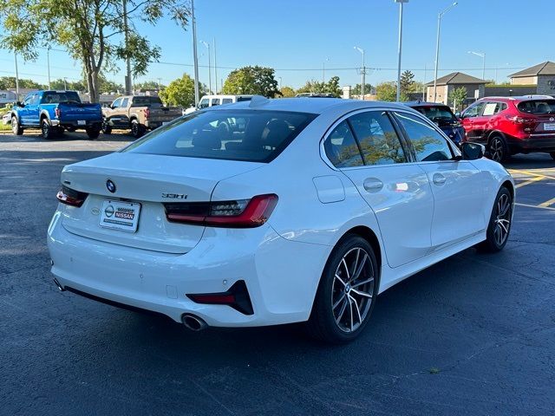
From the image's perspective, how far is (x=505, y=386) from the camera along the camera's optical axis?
10.6 feet

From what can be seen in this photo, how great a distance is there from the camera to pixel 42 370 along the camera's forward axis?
11.1ft

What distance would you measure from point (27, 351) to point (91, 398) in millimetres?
852

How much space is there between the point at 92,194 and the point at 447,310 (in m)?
2.93

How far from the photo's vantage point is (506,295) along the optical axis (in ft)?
15.6

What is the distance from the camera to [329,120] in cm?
388

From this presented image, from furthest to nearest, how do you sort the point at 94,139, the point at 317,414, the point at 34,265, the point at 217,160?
the point at 94,139 → the point at 34,265 → the point at 217,160 → the point at 317,414

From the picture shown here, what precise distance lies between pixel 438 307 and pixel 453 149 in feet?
5.23

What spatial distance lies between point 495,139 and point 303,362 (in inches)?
504

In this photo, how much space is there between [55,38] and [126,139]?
261 inches

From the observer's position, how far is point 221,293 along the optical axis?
3023 millimetres

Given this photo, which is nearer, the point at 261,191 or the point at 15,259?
the point at 261,191

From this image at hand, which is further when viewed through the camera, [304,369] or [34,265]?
[34,265]

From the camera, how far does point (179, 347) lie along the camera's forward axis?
3734 mm

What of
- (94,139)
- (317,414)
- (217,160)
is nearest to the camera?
(317,414)

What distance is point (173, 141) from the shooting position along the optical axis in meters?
4.05

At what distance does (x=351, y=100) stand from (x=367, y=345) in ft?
6.46

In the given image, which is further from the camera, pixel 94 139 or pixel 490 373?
pixel 94 139

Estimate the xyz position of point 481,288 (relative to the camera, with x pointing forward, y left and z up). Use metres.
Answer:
(4.96, -1.89, -0.74)

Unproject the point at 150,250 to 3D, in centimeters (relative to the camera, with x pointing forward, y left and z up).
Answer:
(316, 75, -25)

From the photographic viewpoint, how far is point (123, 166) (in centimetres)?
340

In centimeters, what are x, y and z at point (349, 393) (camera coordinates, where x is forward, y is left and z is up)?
(314, -42, -108)

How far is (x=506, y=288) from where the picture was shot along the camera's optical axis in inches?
195
